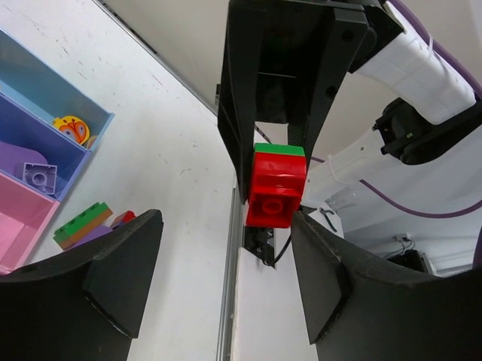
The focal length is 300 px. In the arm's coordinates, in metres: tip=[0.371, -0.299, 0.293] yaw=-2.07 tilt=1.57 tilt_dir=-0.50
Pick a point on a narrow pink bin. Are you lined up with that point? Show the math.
Narrow pink bin: at (27, 210)
Spot straight below the gripper: (22, 315)
Offset right in the image: about -0.045 m
Offset up in the image: about 0.087 m
Image right, in the arm's axes = (cos(yaw), sin(yaw)) = (cos(-2.07), sin(-2.07)) = (-0.479, -0.878)
Image up, in the arm's axes = (-sin(yaw), cos(yaw)) = (0.878, -0.479)
Move = offset right * image right + offset up * image up = -0.045 * (-0.479, -0.878) + 0.087 * (0.878, -0.479) = (0.098, -0.002) m
New position = tip + move = (0.371, -0.299) + (0.098, -0.002) = (0.469, -0.301) m
Distance to move = sqrt(0.098^2 + (-0.002)^2) = 0.098 m
Lined up (within 0.02 m)? 0.098 >= 0.02, so no
